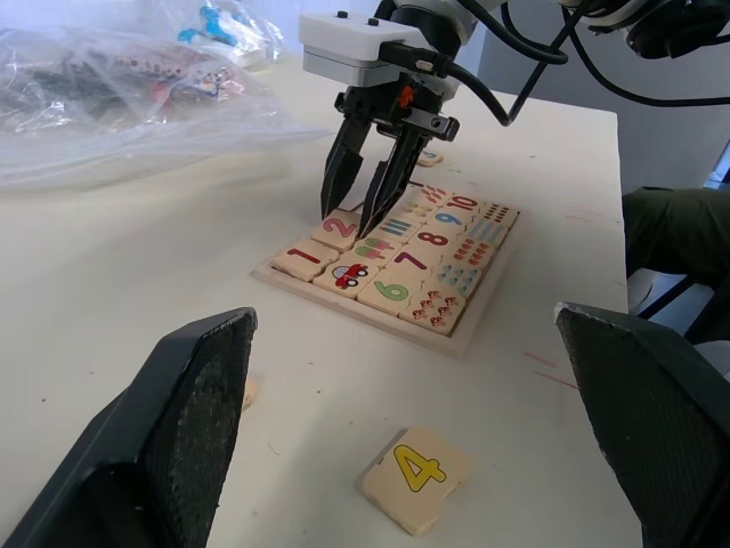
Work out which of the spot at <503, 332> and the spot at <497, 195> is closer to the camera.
the spot at <503, 332>
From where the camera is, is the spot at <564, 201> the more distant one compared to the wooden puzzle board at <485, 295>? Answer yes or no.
yes
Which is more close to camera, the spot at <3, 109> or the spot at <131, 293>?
the spot at <131, 293>
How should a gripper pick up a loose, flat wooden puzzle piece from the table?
Grip it gently by opposite edges.
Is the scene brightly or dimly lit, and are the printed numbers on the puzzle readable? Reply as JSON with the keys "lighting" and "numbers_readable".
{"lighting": "bright", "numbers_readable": true}
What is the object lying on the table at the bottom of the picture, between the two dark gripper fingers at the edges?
It is a wooden puzzle piece with a yellow number 4 on it.
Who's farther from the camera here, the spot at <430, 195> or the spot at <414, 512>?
the spot at <430, 195>
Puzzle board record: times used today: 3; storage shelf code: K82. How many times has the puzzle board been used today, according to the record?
3 times
